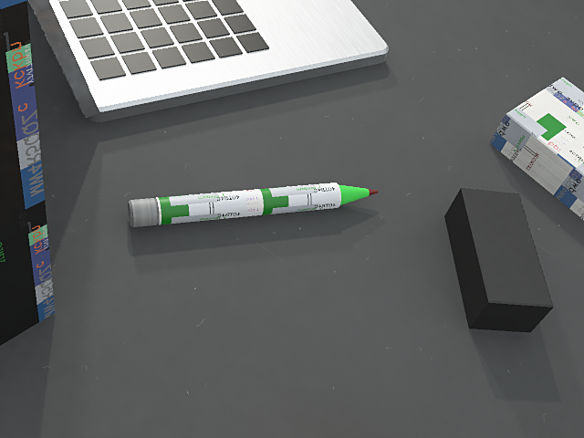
Q: Give me the depth of pixel (x=452, y=129). Answer in cm.
A: 47.9
Q: Give the 3D distance separating pixel (x=452, y=129) and the box at (x=496, y=262). Answer in cm.
A: 12.7
Q: what is distance between the marker at (x=241, y=203) and pixel (x=161, y=200)
Answer in cm.
A: 4.2
